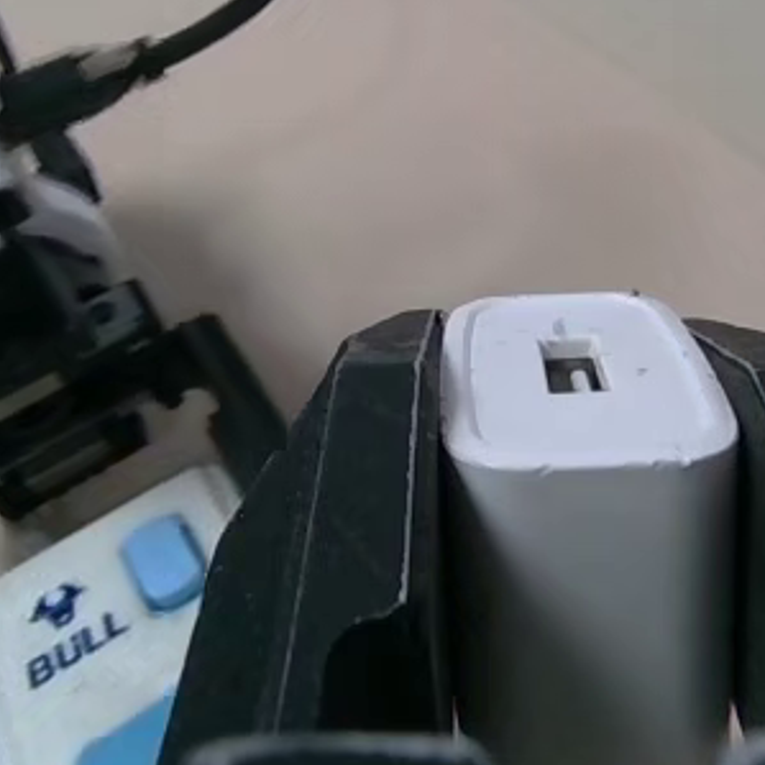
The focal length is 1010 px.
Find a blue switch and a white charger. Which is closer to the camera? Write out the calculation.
Blue switch: at (165, 559), depth: about 20.2 cm
White charger: at (589, 423), depth: about 7.4 cm
Comparison: 7.4 < 20.2
Closer: white charger
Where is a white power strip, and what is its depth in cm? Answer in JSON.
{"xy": [78, 635], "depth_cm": 19.3}
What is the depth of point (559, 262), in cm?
30.1
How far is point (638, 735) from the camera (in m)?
0.075
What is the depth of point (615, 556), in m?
0.071
